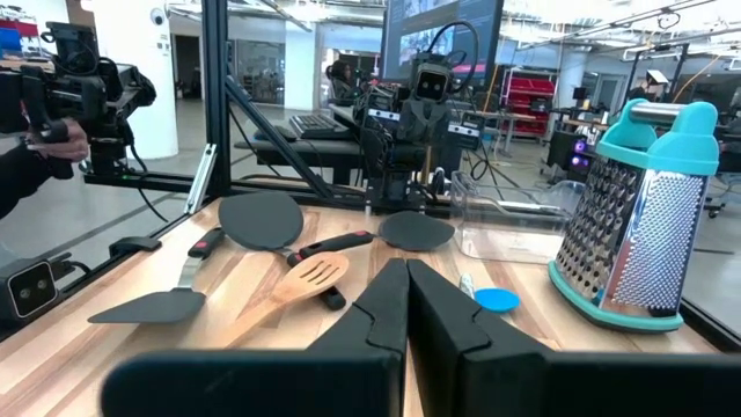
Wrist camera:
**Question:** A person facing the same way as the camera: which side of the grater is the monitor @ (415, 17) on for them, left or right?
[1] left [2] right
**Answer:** 1

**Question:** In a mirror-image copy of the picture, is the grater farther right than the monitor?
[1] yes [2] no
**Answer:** 2

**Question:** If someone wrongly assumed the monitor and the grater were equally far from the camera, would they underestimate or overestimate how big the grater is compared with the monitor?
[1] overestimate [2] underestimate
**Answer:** 1

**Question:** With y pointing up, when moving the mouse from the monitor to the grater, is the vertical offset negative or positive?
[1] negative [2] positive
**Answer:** 1

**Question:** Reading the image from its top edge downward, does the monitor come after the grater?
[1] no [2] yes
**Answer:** 1

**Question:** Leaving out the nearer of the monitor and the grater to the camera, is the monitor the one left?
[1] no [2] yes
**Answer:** 2

